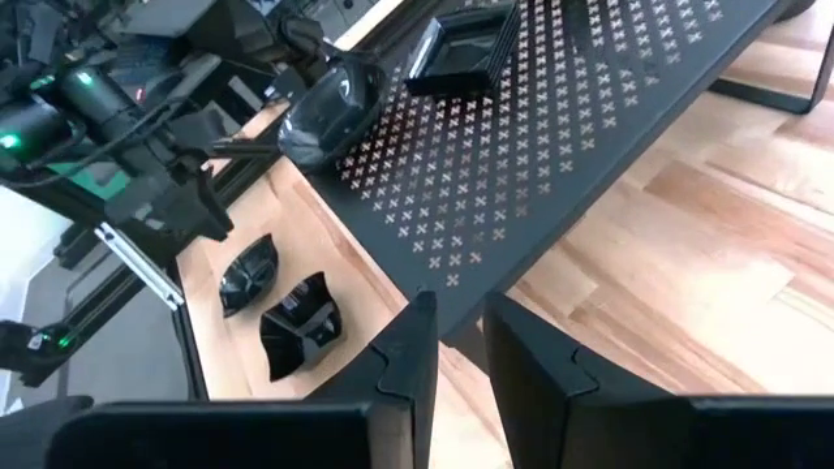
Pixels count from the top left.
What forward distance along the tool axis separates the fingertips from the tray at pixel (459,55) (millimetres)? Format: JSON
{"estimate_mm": 207}
